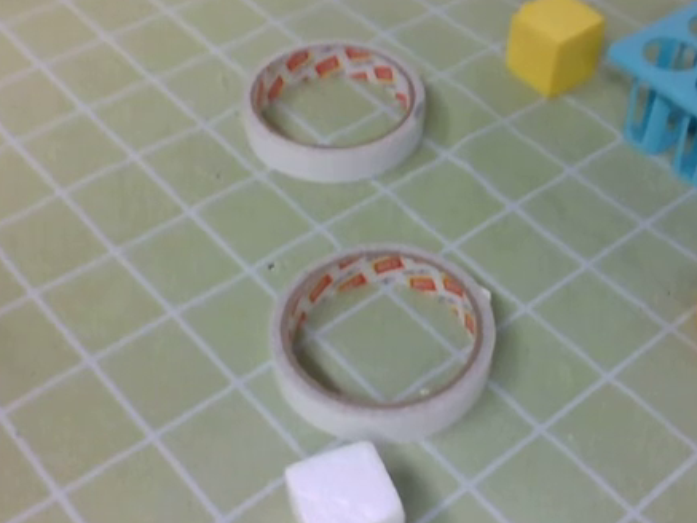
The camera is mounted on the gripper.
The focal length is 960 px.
d(pixel (418, 31), the yellow cube at (554, 37)) (centimeters): 9.7
the yellow cube at (554, 37) camera distance (centimeters): 52.8
pixel (364, 405) depth (centimeters): 39.4
